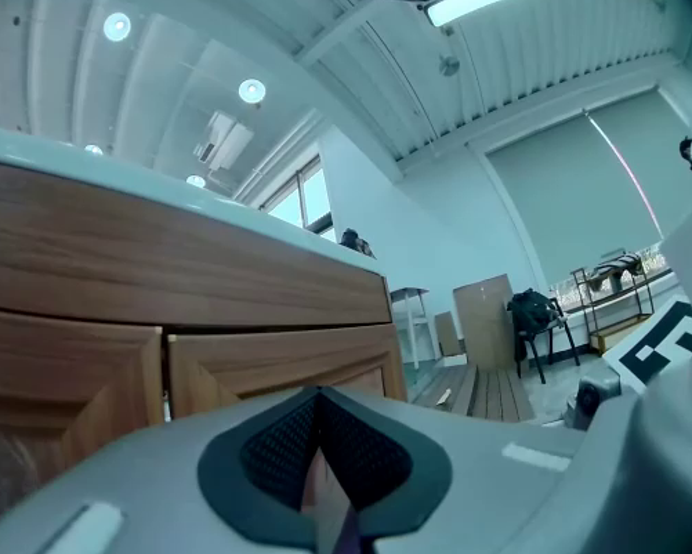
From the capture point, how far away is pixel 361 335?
21.6 cm

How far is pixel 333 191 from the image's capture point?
3728 millimetres

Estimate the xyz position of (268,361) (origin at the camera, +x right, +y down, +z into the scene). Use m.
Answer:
(-0.050, 0.056, 0.124)

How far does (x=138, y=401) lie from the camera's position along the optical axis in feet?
0.191

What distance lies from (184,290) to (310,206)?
487.7 centimetres

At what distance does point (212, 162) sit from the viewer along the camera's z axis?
4.512 m

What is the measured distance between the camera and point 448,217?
2.542 metres

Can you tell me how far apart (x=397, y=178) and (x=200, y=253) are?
326.3 centimetres

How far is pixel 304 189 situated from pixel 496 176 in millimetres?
3993

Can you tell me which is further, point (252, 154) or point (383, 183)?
point (252, 154)

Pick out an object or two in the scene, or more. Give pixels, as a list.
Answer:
- black bag (535, 317)

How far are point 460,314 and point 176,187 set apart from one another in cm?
269.1

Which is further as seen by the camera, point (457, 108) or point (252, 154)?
point (252, 154)

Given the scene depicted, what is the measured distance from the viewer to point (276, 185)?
5.332m

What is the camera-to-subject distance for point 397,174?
2831 mm

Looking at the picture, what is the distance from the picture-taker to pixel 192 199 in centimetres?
11.1

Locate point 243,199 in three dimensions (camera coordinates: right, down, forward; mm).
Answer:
(-3114, -2441, 5781)

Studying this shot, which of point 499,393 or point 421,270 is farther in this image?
point 421,270
